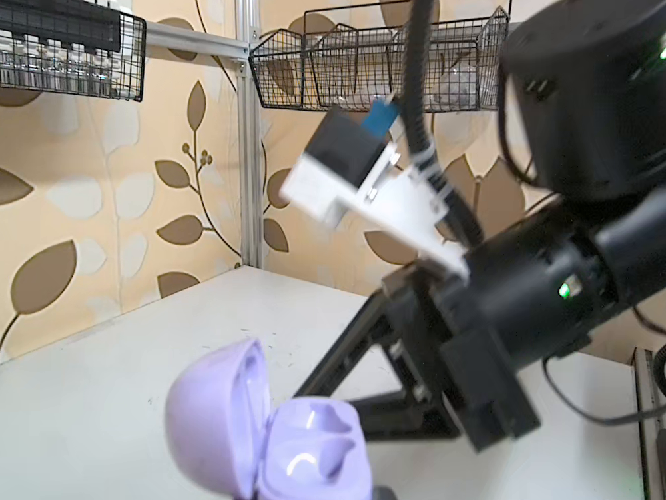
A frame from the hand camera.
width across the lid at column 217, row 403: 0.8 inches
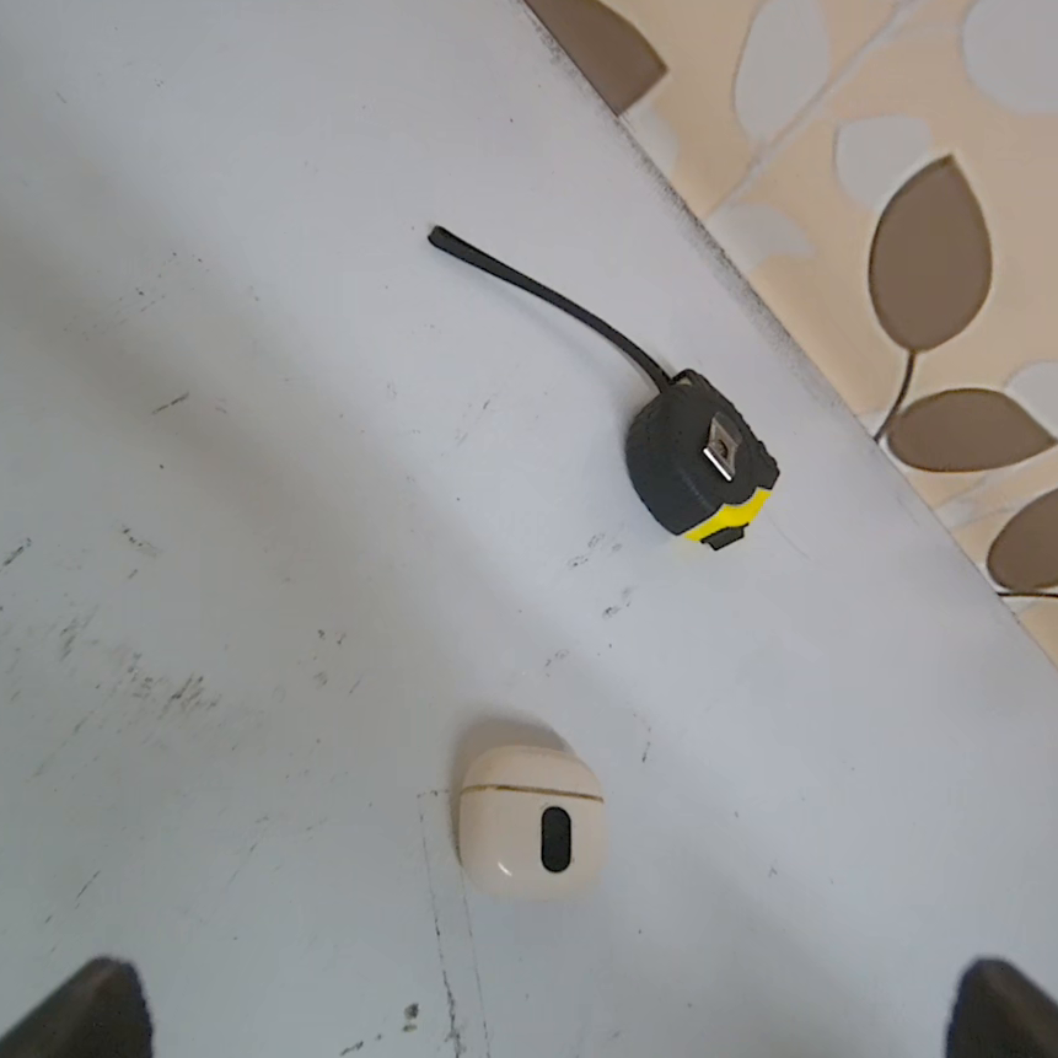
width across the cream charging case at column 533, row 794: 2.0 inches
